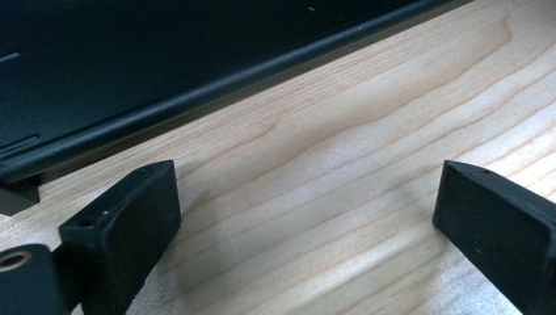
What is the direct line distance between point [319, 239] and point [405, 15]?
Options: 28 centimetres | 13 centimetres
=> 13 centimetres
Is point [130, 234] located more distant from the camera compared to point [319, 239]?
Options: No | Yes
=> No
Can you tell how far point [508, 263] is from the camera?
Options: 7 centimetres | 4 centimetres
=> 7 centimetres
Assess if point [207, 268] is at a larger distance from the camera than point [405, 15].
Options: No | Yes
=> No
